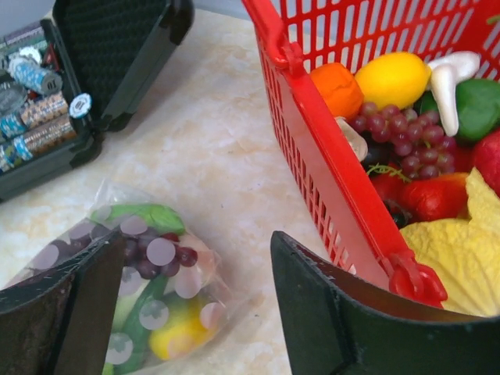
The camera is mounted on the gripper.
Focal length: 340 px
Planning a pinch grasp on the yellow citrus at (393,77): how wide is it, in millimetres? 79 mm
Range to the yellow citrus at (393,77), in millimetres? 372 mm
